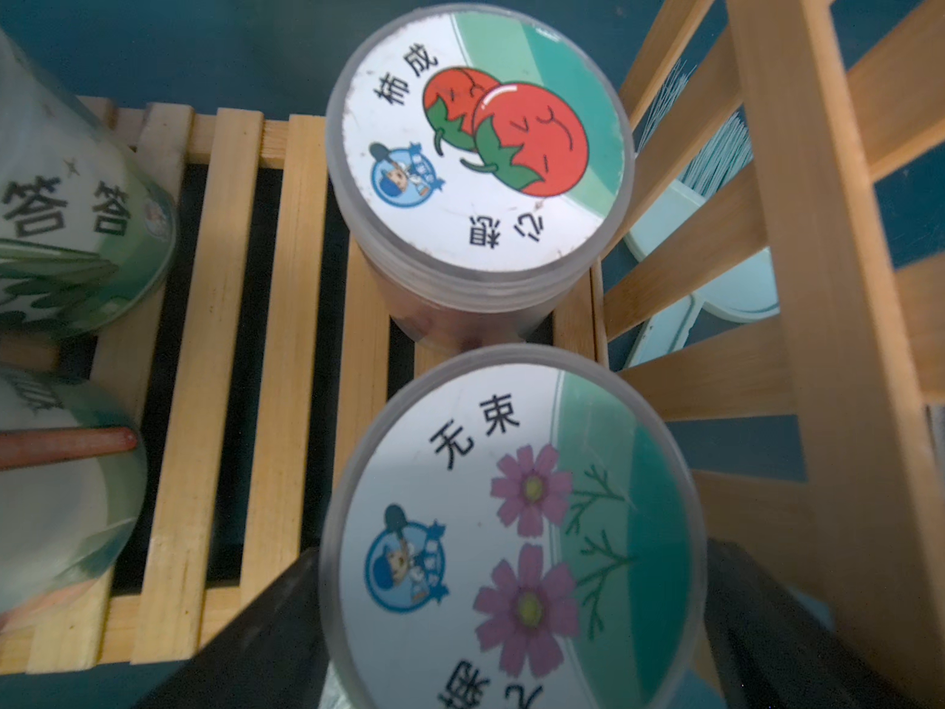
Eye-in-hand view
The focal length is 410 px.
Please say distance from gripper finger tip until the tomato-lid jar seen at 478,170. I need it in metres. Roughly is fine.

0.09 metres.

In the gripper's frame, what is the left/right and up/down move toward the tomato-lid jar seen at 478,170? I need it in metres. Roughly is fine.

Left 0.01 metres / up 0.08 metres.

